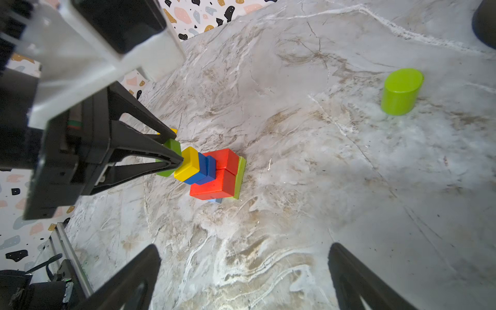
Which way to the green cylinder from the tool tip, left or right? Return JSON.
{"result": "right"}
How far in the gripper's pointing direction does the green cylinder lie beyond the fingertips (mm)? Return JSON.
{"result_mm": 115}
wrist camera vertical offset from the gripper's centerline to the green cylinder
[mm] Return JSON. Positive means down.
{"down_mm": -62}
